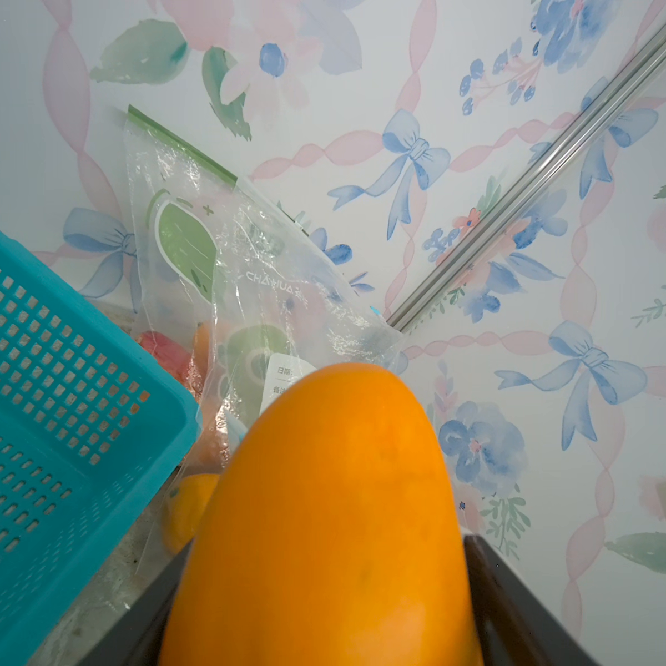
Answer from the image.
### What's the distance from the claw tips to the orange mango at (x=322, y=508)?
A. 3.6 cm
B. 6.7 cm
A.

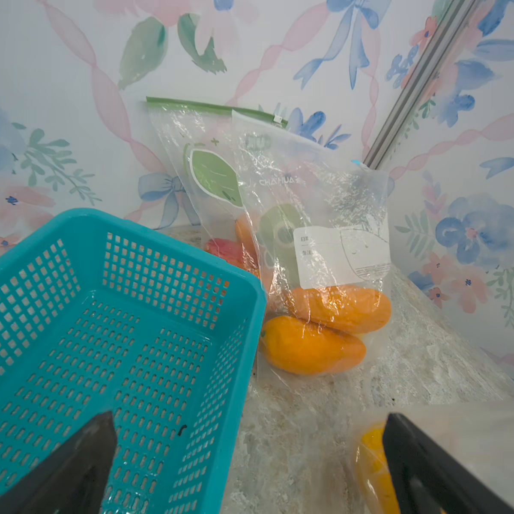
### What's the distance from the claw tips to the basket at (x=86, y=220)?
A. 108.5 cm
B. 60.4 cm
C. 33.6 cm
C.

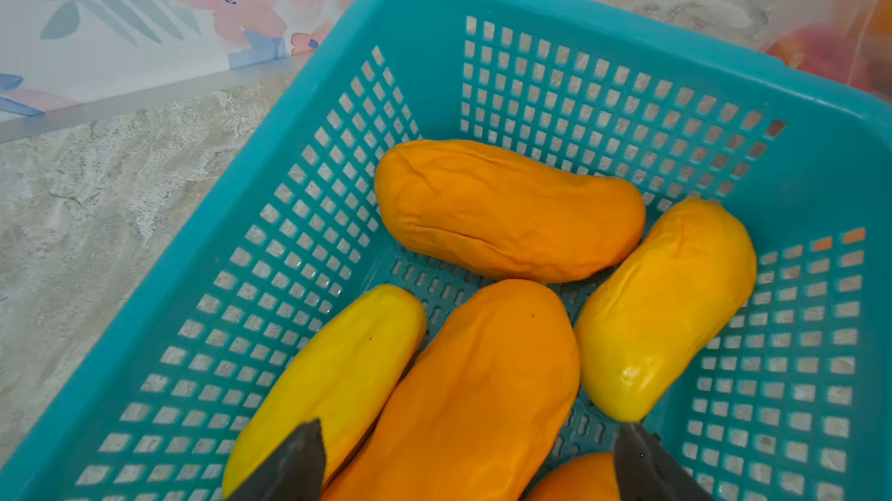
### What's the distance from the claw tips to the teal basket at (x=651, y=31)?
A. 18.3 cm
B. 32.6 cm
A.

